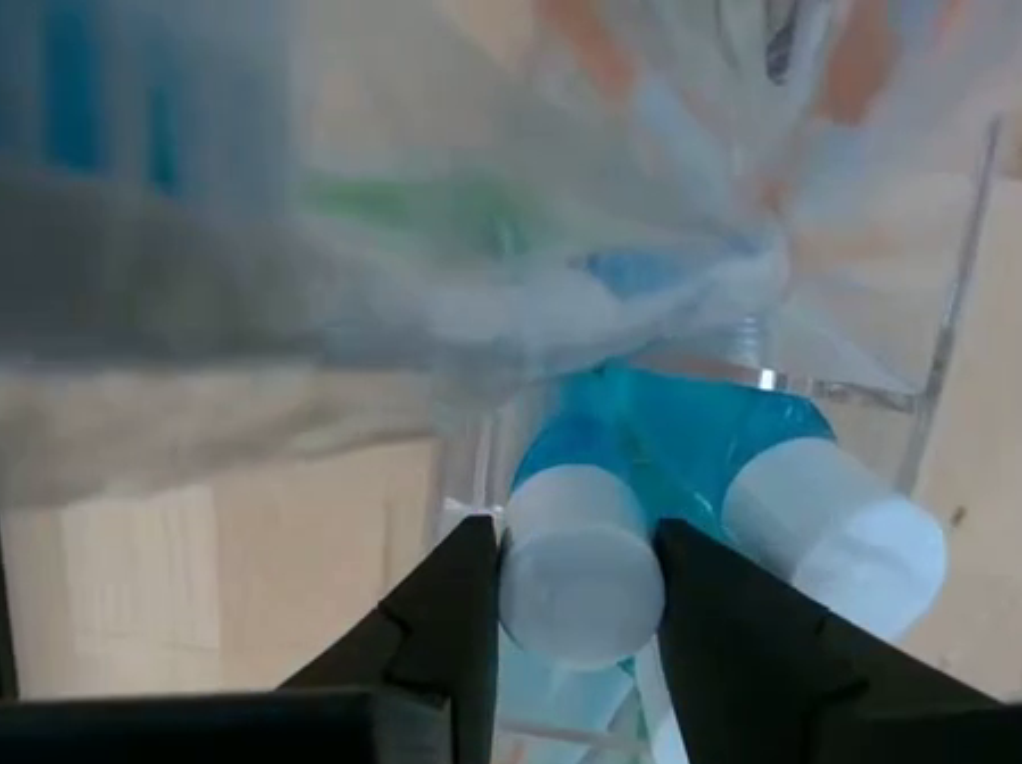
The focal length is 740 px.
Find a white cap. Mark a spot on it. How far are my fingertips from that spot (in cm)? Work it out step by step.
Where the fingertips would meet: pixel (579, 545), depth ≈ 11.0 cm
White cap: pixel (583, 592), depth ≈ 9.0 cm
Forward = object depth - fingertip depth = 9.0 - 11.0 = -2.0 cm
Right of the fingertips ≈ -0.1 cm
Down from the fingertips ≈ 0.2 cm
Straight-line distance = √(forward² + right² + down²) = √((-2.0)² + (-0.1)² + 0.2²) = 2.0 cm
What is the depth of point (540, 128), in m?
0.16
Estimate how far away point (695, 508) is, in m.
0.11
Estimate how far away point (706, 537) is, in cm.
9.6
